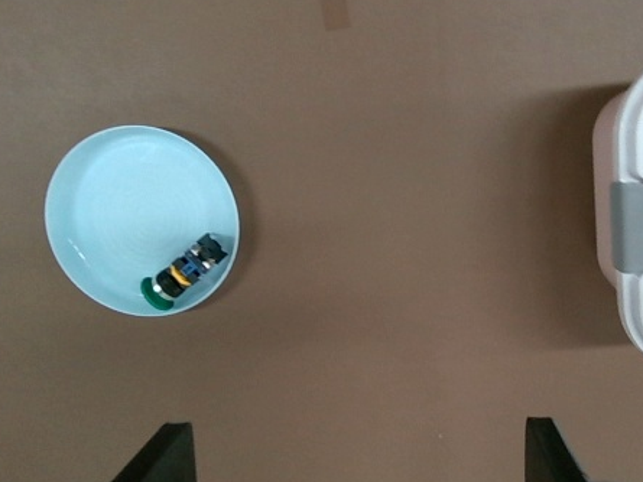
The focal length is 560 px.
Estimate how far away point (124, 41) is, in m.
0.517
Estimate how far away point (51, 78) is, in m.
0.524
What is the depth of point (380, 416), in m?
0.582
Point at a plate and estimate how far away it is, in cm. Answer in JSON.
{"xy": [136, 194], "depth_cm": 54.0}
